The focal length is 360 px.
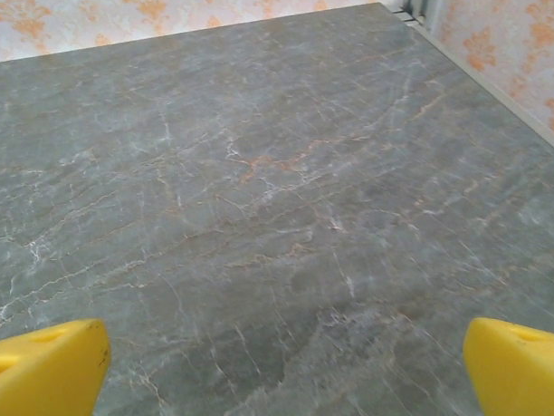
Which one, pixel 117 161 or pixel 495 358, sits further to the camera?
pixel 117 161

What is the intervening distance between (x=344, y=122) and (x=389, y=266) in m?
0.135

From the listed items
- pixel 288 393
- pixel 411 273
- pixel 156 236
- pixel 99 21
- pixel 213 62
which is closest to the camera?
pixel 288 393

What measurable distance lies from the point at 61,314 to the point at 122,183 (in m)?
0.099

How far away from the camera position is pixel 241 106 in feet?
1.019

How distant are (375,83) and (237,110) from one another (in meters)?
0.127

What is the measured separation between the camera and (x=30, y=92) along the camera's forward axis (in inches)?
14.02

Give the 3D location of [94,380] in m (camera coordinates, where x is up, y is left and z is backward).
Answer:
(-0.044, 0.046, -0.091)

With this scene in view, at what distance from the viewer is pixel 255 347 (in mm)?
172

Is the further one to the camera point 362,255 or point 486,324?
point 362,255

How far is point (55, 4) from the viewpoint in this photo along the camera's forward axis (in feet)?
1.333

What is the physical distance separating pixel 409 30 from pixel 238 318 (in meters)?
0.368

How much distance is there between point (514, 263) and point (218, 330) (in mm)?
162

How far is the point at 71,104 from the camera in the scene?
335 mm

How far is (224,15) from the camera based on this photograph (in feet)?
1.472

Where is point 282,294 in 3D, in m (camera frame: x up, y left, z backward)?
(-0.046, -0.003, -0.189)

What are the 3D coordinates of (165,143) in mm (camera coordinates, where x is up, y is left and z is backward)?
(52, 89, -284)

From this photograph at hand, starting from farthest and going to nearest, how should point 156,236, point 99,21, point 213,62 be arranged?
point 99,21
point 213,62
point 156,236

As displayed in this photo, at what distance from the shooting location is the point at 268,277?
196mm

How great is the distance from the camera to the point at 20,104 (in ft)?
1.124

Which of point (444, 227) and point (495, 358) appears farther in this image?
point (444, 227)

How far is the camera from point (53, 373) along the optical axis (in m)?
0.076

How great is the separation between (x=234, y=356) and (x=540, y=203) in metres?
0.203
